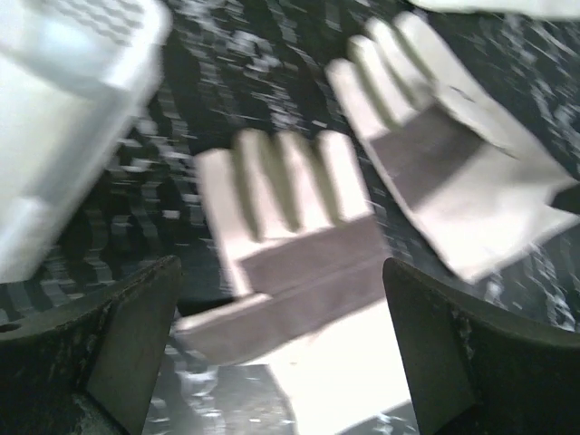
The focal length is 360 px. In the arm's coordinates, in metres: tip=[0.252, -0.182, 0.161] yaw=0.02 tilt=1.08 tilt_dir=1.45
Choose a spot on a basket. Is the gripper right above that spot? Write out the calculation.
Basket: at (63, 109)
Going straight down, the gripper lands at: (238, 276)
Error right in the picture ≈ -0.126 m
Error up in the picture ≈ 0.107 m
Picture right, in the arm's axes = (cos(yaw), sin(yaw)) = (cos(0.02), sin(0.02)) = (1.000, 0.020)
Picture up, in the arm's axes = (-sin(yaw), cos(yaw)) = (-0.020, 1.000)
Move = error right × picture right + error up × picture up = -0.126 × (1.000, 0.020) + 0.107 × (-0.020, 1.000) = (-0.128, 0.104) m
Goal = tip + move = (0.252, -0.182) + (-0.128, 0.104) = (0.124, -0.078) m
Length of the move = √((-0.128)² + 0.104²) = 0.165 m
Lined up (within 0.02 m)? 0.165 ≥ 0.02, so no
